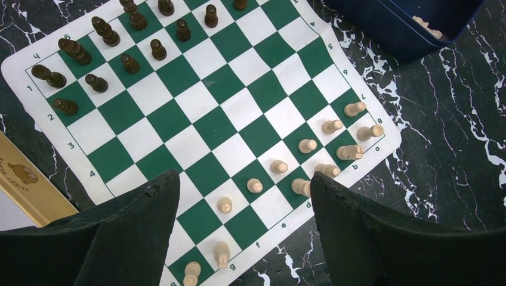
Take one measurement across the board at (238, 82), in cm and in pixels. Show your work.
Real size ≈ 33.5 cm
Opposite edges: (88, 193), (322, 21)
Apparent size = sqrt((322 - 88)^2 + (193 - 21)^2) = 290 px
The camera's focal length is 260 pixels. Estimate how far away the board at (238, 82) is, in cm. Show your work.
Distance from the camera = focal length * real size / apparent size = 260 * 33.5 / 290 = 30.0 cm
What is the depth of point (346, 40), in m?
0.32
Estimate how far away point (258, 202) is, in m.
0.29
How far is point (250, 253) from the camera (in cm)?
28.9
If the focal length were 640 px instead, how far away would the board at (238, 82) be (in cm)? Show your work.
Distance from the camera = focal length * real size / apparent size = 640 * 33.5 / 290 = 73.9 cm
